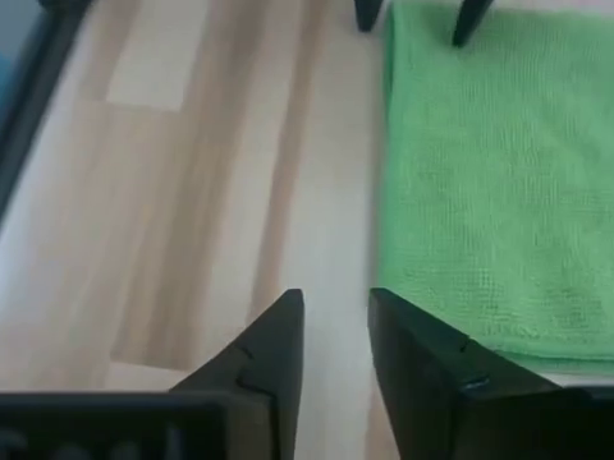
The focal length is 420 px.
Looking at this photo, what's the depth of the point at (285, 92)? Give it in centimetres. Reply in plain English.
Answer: The depth is 17.6 centimetres.
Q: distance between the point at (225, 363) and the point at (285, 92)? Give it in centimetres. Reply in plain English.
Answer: Around 13.7 centimetres.
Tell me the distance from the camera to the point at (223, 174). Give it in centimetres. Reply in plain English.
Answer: 16.1 centimetres.
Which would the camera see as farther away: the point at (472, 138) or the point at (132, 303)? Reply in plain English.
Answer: It's the point at (472, 138).
